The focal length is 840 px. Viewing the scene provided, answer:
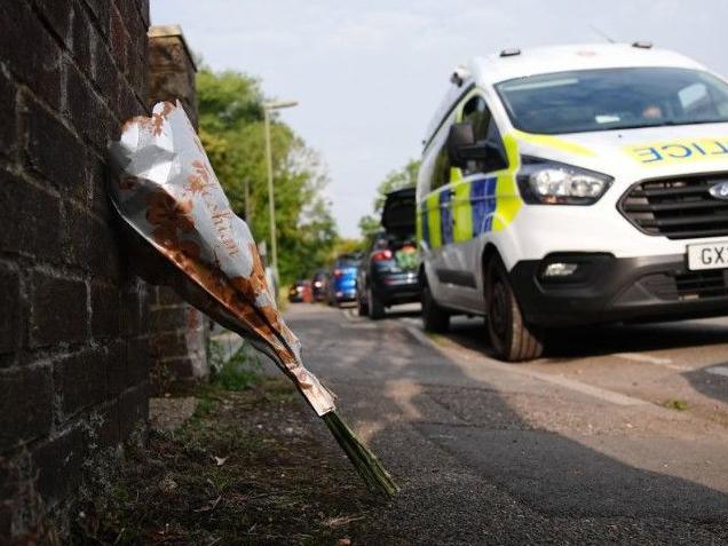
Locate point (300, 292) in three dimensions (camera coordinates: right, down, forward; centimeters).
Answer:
(-326, 100, 4318)

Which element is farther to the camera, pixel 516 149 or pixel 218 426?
pixel 516 149

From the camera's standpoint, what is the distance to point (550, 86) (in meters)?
6.71

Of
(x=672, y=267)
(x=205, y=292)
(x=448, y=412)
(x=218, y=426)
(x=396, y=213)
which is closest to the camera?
(x=205, y=292)

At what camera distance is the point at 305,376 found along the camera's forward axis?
2284 mm

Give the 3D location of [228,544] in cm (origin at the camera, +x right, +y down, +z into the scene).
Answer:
(-29, 59, 182)

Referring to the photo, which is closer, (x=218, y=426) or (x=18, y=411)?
(x=18, y=411)

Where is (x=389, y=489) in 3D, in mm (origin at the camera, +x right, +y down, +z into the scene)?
(71, 595, 2308)

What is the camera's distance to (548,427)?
12.4ft

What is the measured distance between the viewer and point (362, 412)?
388 cm

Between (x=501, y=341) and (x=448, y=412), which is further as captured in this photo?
(x=501, y=341)

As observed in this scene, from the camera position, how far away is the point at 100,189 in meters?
2.15

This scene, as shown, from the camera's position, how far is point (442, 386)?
4.89 meters

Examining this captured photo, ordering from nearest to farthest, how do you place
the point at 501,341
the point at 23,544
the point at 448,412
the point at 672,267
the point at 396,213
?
the point at 23,544 < the point at 448,412 < the point at 672,267 < the point at 501,341 < the point at 396,213

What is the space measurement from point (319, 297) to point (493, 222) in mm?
32349

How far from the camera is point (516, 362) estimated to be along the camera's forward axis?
6413 millimetres

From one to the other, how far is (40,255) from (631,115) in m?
5.45

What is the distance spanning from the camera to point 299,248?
5053cm

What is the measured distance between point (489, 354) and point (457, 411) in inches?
125

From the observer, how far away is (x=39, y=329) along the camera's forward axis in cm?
158

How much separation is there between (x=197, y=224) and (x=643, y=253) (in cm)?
394

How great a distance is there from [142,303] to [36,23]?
4.26 ft

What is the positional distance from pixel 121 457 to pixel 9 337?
919mm
